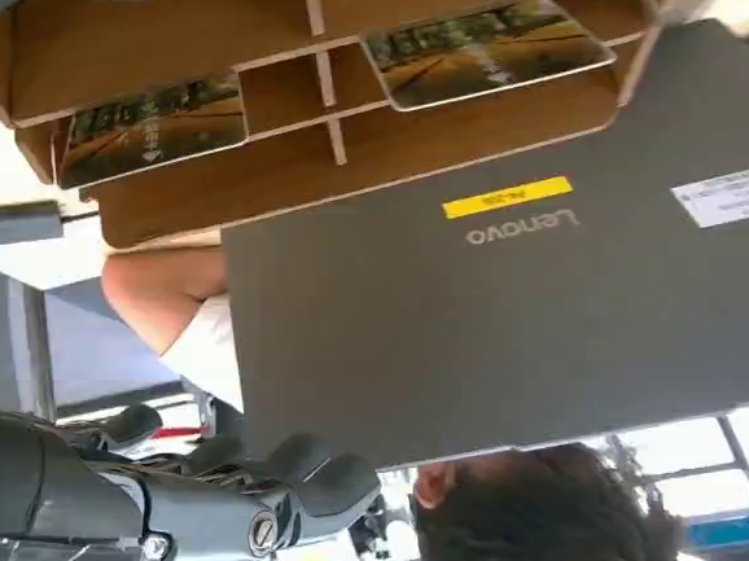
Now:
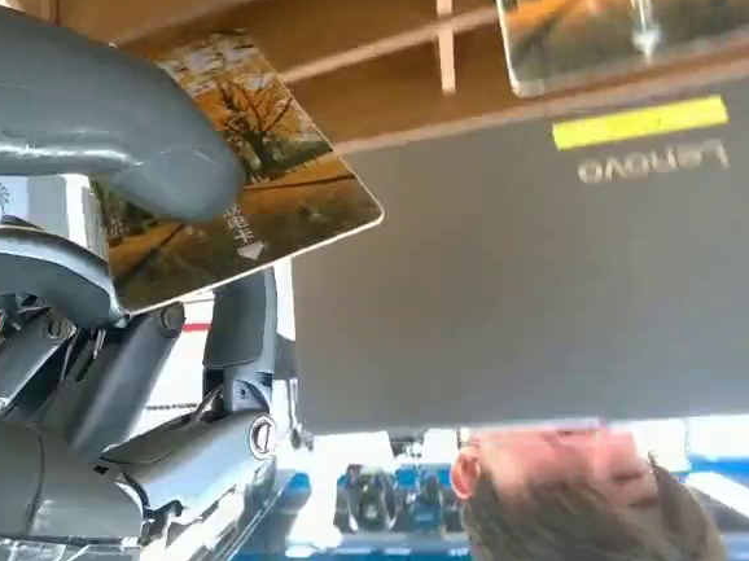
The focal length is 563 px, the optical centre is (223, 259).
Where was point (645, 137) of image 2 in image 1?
[513, 206]
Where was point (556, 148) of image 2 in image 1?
[445, 217]
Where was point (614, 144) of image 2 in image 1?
[490, 212]
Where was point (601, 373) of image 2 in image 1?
[507, 406]
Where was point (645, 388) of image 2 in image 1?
[543, 414]
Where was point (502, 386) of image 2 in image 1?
[426, 426]
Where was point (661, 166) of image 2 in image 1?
[529, 229]
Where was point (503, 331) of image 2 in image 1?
[421, 377]
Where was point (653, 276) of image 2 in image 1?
[536, 319]
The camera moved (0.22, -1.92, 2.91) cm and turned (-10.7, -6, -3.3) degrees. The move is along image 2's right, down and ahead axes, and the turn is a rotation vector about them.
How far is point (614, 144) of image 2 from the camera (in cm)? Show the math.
Same point in image 1: (490, 212)
Lens distortion: small
With the camera's turn undone = (490, 212) rotated by (10.7, 6, 3.3) degrees = (582, 116)
Parallax in x = 582 - 614 = -32 px
Pixels from centre = 582 - 223 = 359 px
Depth = (focal length * move right - pixels from centre * move ahead) / parallax = (563 * 0.22 - 359 * 2.91) / (-32) = (123.86 - 1044.69) / (-32) = -920.83 / (-32) = 28.8 cm
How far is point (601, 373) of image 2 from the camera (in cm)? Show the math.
Same point in image 1: (507, 406)
Lens distortion: small
With the camera's turn undone = (507, 406) rotated by (10.7, 6, 3.3) degrees = (568, 321)
Parallax in y = 321 - 373 = -52 px
Pixels from centre = 321 - 259 = 62 px
Depth = (focal length * move down - pixels from centre * move ahead) / parallax = (563 * (-1.92) - 62 * 2.91) / (-52) = (-1080.96 - 180.42) / (-52) = -1261.38 / (-52) = 24.3 cm
